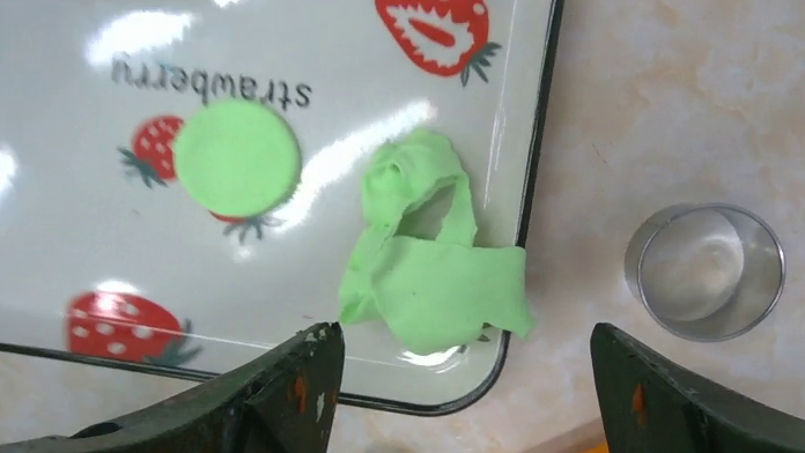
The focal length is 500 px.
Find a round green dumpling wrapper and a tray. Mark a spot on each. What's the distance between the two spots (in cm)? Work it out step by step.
Round green dumpling wrapper: at (236, 147), depth ≈ 26.8 cm
Tray: at (208, 283), depth ≈ 28.5 cm
Difference across the image ≈ 7.8 cm
Depth difference = 28.5 − 26.8 = 1.7 cm
Total distance = √(difference across the image² + depth difference²) = √(7.8² + 1.7²) = 8.0 cm
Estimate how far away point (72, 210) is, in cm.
28.1
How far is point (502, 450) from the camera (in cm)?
29.7
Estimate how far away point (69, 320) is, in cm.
29.0
